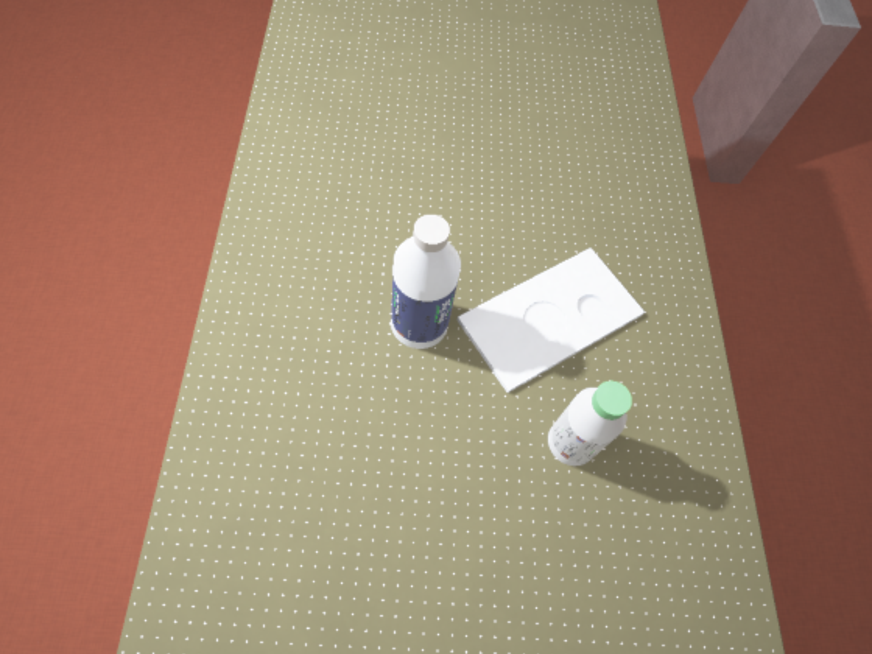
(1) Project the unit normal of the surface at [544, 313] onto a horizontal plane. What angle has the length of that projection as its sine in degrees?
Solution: 0 deg.
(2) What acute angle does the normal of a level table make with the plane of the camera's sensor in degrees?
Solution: 63 deg.
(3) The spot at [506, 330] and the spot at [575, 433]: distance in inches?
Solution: 6.1 inches.
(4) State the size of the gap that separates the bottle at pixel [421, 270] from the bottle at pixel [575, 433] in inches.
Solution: 5.8 inches.
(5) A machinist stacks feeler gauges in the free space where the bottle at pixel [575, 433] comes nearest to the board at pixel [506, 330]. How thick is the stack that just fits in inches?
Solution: 2.0 inches.
